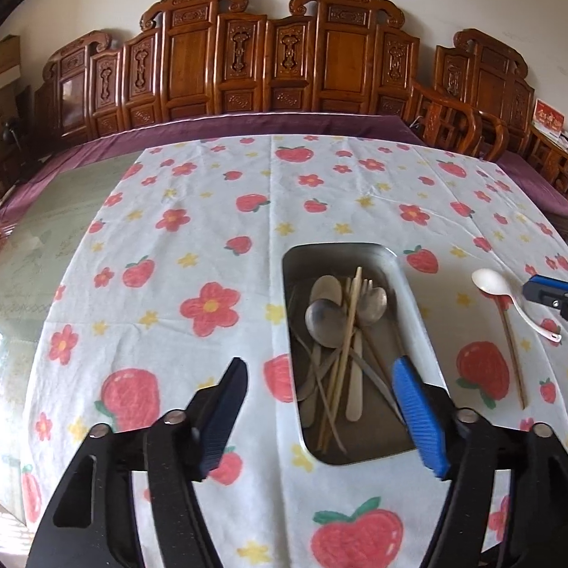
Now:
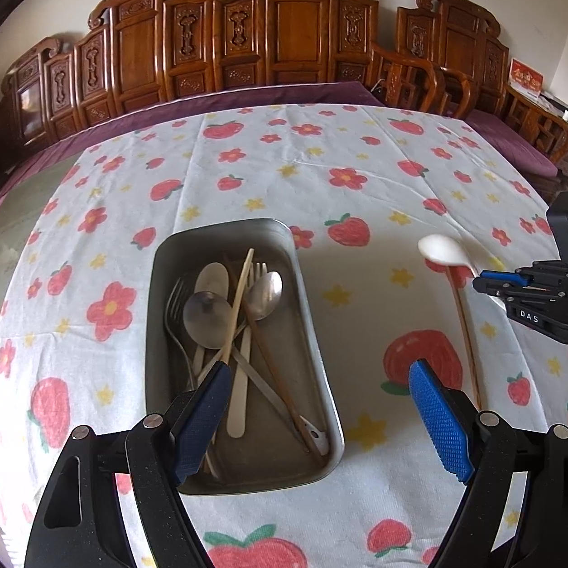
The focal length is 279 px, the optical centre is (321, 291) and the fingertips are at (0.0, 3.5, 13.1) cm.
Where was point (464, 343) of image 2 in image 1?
[509, 353]
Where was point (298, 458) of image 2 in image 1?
[401, 438]
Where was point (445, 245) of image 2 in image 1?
[492, 277]
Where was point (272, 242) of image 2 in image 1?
[373, 263]
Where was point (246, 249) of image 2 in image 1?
[354, 267]
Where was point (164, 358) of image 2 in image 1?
[292, 354]
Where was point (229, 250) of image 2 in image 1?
[337, 266]
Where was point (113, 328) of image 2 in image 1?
[216, 325]
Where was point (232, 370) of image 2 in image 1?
[349, 365]
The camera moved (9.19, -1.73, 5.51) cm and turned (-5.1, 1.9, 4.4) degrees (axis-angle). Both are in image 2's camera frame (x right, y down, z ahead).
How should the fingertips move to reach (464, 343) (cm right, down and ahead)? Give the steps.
Match in image 1: (509, 353)
Lens distortion: too large to triangulate
Depth by eye ≈ 24.6 cm
Right of the camera ≈ 14.0 cm
Down from the camera ≈ 5.1 cm
Offset = (right, down, depth) - fingertips = (14.0, 5.1, 24.6) - (0.0, 3.5, 13.1) = (14.0, 1.6, 11.5) cm
If I closed now, would that point be between the fingertips? no
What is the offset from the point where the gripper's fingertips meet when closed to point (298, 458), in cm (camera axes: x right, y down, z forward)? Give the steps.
Match in image 1: (401, 438)
Lens distortion: too large to triangulate
Depth by eye ≈ 18.3 cm
Right of the camera ≈ -1.8 cm
Down from the camera ≈ 12.6 cm
Offset = (right, down, depth) - fingertips = (-1.8, 12.6, 18.3) - (0.0, 3.5, 13.1) = (-1.8, 9.1, 5.2) cm
If I closed now, would that point be between the fingertips? no
